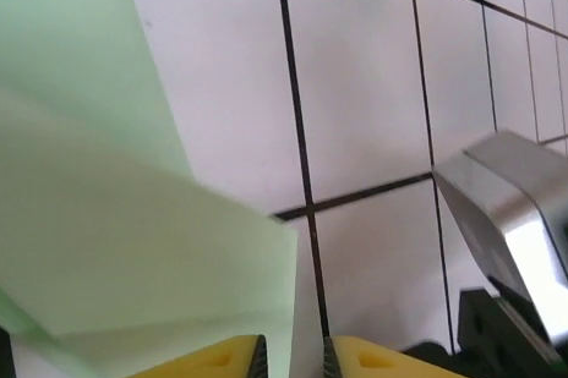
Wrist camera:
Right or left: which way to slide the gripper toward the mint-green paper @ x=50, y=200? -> The mint-green paper @ x=50, y=200? left.
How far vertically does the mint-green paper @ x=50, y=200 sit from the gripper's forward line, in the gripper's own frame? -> 0.023 metres up relative to the gripper axis.
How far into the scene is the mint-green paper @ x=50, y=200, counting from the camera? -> I'd say 0.102 metres.
